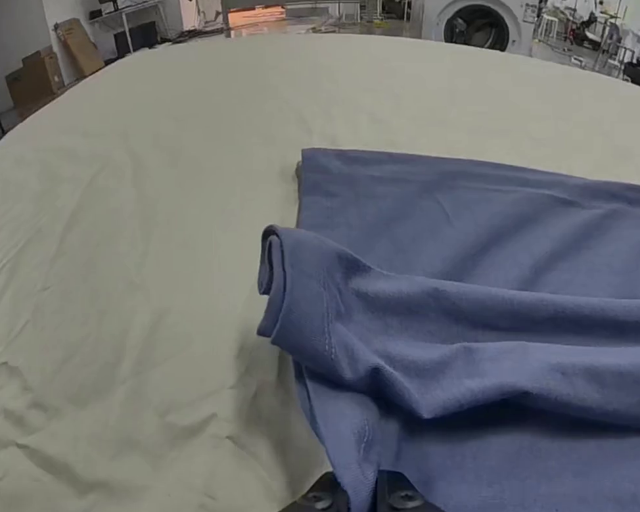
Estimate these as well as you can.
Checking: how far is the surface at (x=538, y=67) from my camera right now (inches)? 26.6
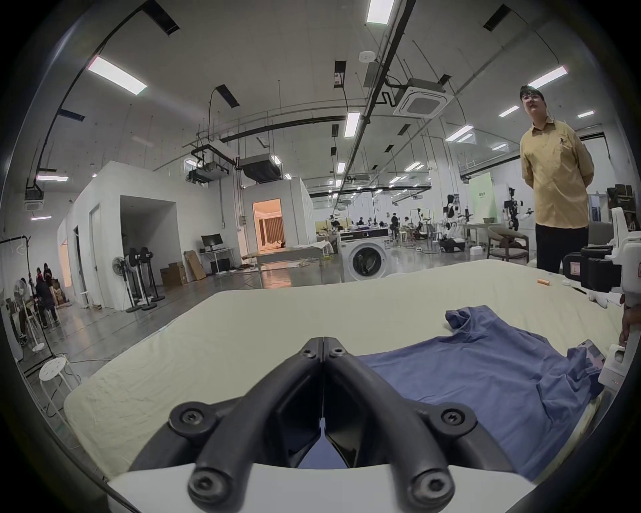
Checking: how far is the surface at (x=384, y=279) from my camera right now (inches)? 39.9
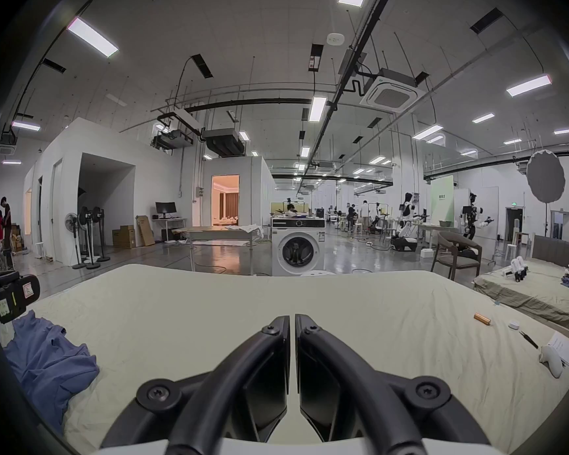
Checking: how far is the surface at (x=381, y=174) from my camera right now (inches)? 317.1
